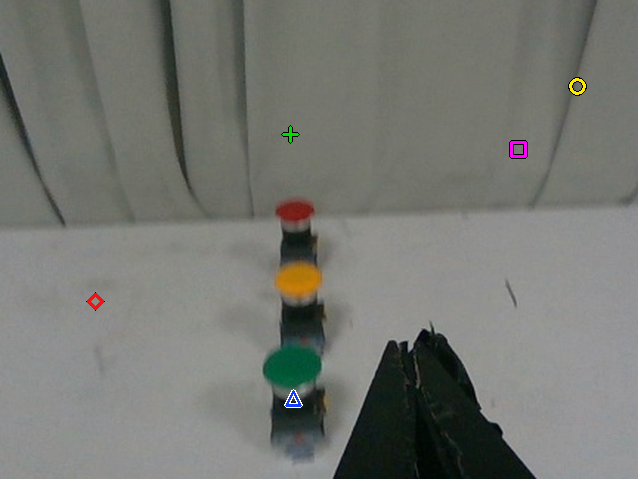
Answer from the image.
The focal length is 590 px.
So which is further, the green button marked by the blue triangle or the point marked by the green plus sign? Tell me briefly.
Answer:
That would be the point marked by the green plus sign.
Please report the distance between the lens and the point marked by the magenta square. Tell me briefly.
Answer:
64.5 cm, roughly.
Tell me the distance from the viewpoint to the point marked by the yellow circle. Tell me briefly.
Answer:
It's about 58.8 cm away.
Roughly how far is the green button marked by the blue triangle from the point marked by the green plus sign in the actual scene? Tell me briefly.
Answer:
Estimated: 32.6 cm.
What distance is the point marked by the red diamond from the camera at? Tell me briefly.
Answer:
58.2 cm, roughly.
